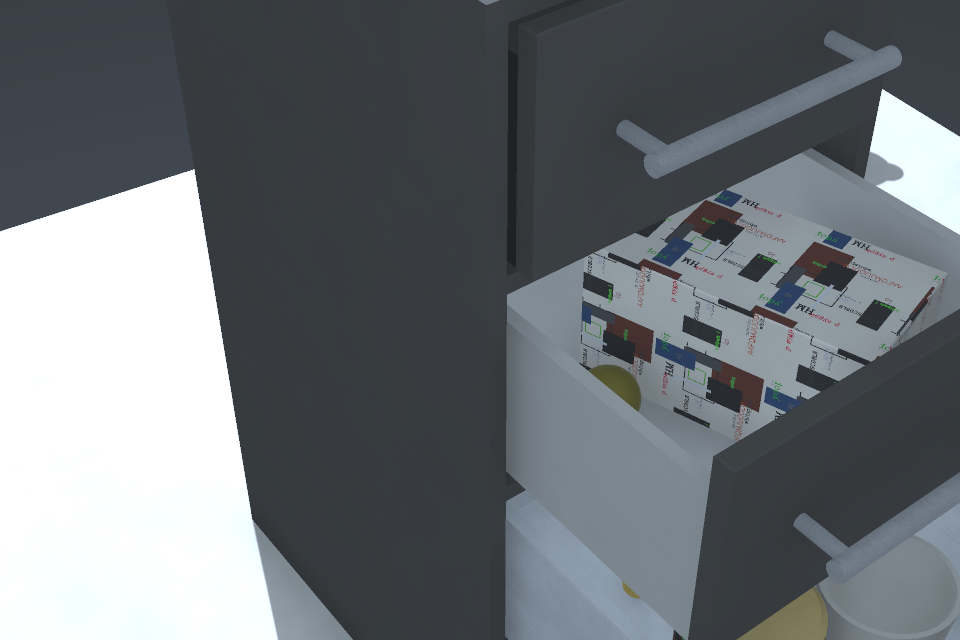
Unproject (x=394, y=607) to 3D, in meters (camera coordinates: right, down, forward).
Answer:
(-0.055, 0.185, 0.908)

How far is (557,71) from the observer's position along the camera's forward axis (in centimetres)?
57.2

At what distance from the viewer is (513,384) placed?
0.692 m

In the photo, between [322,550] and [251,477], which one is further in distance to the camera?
[251,477]

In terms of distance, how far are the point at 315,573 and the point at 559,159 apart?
510 millimetres

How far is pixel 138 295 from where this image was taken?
131.0 centimetres

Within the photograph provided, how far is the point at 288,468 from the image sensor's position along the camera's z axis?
0.972m

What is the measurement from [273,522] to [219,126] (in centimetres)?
34.9

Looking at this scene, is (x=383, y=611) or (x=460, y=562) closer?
(x=460, y=562)

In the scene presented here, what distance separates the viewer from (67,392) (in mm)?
1209

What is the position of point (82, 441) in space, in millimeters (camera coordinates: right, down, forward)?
(-327, 100, 1163)

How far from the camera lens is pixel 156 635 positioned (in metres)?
1.012

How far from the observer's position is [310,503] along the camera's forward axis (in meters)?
0.963

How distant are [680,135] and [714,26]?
0.052 metres

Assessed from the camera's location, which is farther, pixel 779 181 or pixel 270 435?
pixel 270 435

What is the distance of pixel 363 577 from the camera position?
93.4cm

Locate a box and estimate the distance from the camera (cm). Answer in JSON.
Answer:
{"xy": [747, 310], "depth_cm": 69.4}

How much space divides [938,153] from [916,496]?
2.856 ft
